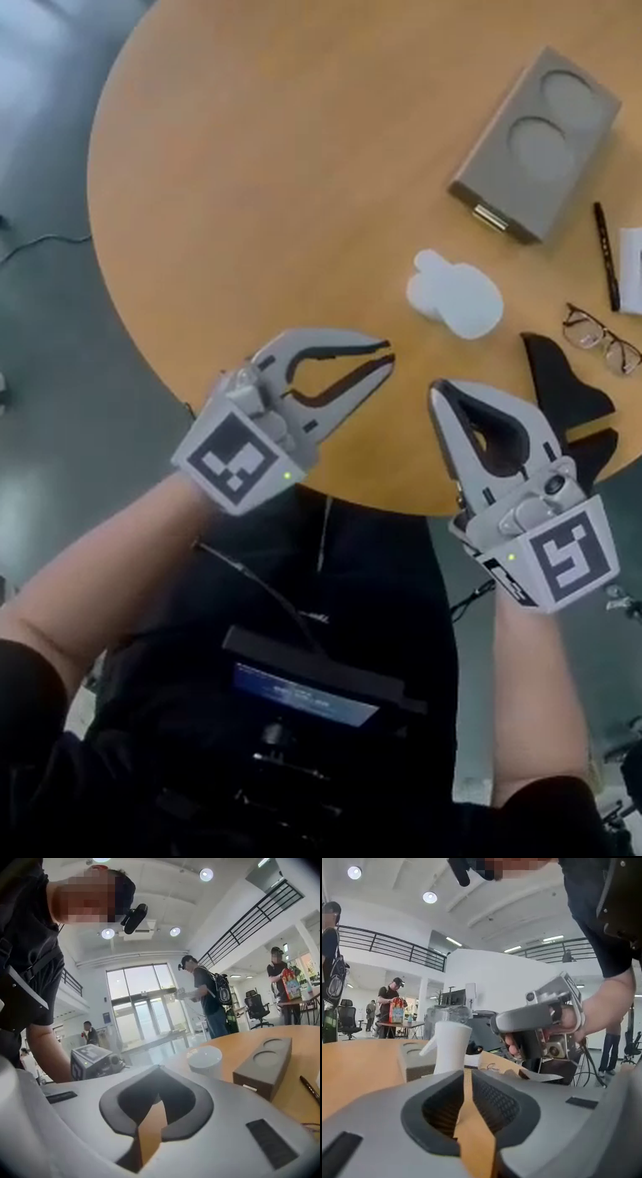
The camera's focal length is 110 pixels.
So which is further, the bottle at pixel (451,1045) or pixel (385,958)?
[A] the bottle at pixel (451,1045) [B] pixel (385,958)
B
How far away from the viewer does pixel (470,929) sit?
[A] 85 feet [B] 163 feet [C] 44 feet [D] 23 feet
D
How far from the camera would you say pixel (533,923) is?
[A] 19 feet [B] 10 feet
A
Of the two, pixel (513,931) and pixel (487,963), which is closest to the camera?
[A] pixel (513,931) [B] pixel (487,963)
B
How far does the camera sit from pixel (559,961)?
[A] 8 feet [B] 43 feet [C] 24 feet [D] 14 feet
D
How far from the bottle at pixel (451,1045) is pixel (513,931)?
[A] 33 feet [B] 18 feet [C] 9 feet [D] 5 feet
A
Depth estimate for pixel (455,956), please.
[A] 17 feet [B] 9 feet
A
